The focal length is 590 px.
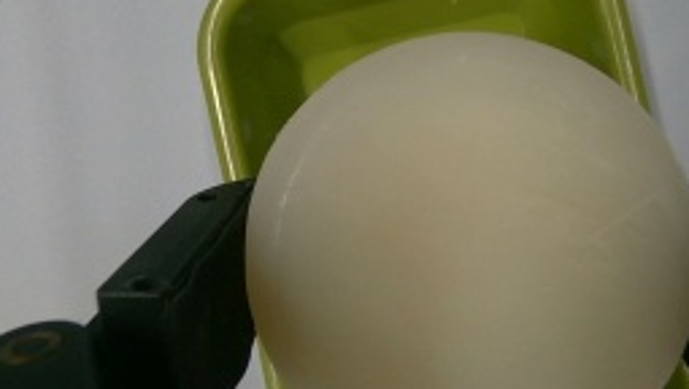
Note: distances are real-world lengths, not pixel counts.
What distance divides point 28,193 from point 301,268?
13.2cm

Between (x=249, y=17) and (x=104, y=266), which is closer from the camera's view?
(x=249, y=17)

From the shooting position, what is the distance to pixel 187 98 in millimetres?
171

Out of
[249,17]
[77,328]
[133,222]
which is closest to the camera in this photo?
[77,328]

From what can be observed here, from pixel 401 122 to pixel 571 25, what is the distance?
0.255 feet

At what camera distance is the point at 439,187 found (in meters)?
0.073

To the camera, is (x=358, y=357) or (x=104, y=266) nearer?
(x=358, y=357)

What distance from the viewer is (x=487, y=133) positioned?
72 millimetres

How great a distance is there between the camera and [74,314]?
17.6 cm

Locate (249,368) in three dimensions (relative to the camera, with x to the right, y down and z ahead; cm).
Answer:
(-2.5, 4.8, 16.7)

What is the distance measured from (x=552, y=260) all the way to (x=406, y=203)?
0.065 feet

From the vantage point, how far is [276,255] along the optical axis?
3.13 inches

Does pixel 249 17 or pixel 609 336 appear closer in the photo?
pixel 609 336

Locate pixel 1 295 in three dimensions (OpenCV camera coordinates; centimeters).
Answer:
(-9.8, 2.9, 18.0)

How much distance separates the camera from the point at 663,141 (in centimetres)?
7.6

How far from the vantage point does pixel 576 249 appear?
7.2cm

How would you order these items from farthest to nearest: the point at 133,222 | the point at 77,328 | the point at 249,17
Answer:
the point at 133,222, the point at 249,17, the point at 77,328

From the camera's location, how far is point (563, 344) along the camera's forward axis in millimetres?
73

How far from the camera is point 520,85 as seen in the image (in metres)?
0.073

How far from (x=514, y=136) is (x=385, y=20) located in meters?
0.084

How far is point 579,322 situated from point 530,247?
0.012 meters

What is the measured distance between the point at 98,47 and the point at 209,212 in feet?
0.365

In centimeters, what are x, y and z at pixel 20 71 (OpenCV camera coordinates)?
(-9.4, -3.6, 17.9)
